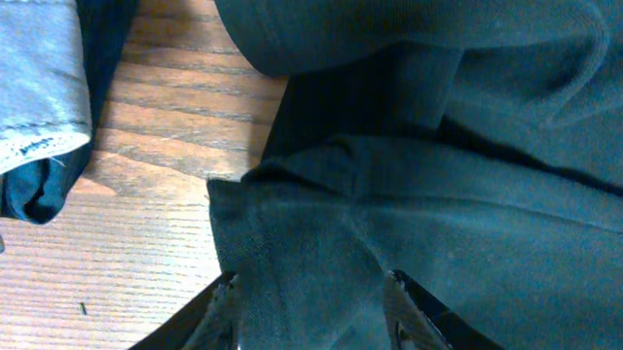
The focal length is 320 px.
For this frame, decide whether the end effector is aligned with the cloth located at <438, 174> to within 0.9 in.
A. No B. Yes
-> A. No
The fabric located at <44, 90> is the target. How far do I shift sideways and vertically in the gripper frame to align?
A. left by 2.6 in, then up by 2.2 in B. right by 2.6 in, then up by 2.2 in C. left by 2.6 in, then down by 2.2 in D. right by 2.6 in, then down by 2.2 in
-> A. left by 2.6 in, then up by 2.2 in
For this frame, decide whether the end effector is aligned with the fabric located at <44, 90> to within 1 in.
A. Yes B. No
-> B. No
